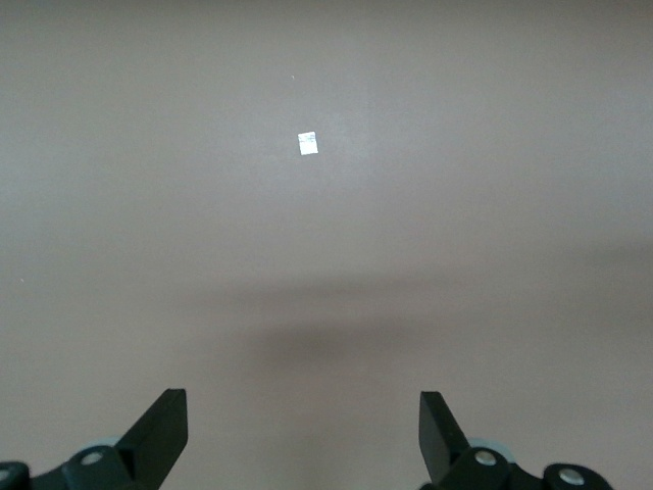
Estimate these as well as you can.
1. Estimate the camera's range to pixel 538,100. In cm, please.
55.1 cm
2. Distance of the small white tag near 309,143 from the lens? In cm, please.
56.1 cm
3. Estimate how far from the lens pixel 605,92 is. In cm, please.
54.9 cm
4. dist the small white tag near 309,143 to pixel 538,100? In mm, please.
327 mm
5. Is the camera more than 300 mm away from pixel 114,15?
Yes
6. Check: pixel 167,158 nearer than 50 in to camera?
Yes
